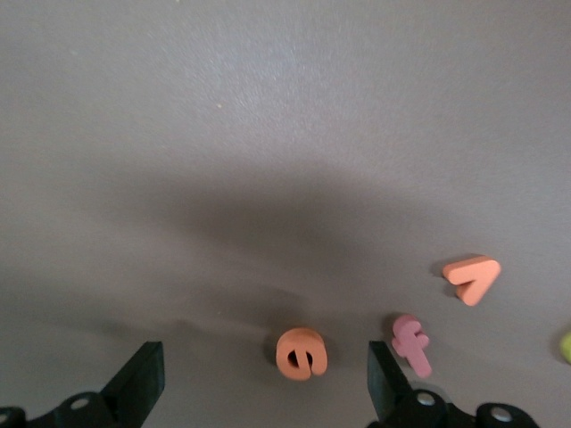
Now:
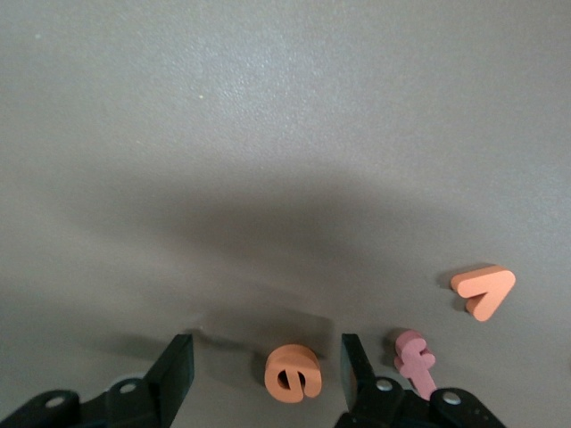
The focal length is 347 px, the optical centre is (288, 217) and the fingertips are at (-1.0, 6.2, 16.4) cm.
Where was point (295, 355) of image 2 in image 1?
[304, 337]
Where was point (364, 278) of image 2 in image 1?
[364, 267]
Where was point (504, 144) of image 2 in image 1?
[490, 146]
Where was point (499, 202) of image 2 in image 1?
[486, 199]
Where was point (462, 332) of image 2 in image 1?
[453, 315]
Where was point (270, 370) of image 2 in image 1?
[281, 351]
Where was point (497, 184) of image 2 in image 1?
[484, 182]
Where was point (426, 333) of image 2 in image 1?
[421, 317]
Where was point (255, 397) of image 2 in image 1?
[266, 376]
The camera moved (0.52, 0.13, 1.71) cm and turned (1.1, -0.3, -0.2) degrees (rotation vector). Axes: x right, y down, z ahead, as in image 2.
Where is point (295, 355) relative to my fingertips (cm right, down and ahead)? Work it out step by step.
Match in image 1: (304, 337)
Lens distortion: small, but there's too little parallax to triangulate reliably
Depth ≈ 15.5 cm
Right of the camera = (x - centre x) * depth / focal length = (295 - 288) * 15.5 / 347 = 0.3 cm
Down from the camera = (y - centre y) * depth / focal length = (355 - 217) * 15.5 / 347 = 6.2 cm
Offset = (right, down, depth) - fingertips = (0.3, 6.2, 15.5) - (-1.0, 6.2, 16.4) = (1.3, 0.0, -0.9) cm
Would closing now pinch that exact spot? yes
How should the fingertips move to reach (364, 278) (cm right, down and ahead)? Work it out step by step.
Match in image 1: (364, 267)
Lens distortion: small
Without the rotation = (364, 267) rotated by (-1.1, 0.3, 0.2) degrees = (366, 274)
Parallax in y = 274 - 278 = -4 px, too small to triangulate
Depth ≈ 15.5 cm
Right of the camera = (x - centre x) * depth / focal length = (364 - 288) * 15.5 / 347 = 3.4 cm
Down from the camera = (y - centre y) * depth / focal length = (278 - 217) * 15.5 / 347 = 2.7 cm
Offset = (right, down, depth) - fingertips = (3.4, 2.7, 15.5) - (-1.0, 6.2, 16.4) = (4.4, -3.5, -0.9) cm
Would closing now pinch that exact spot? no
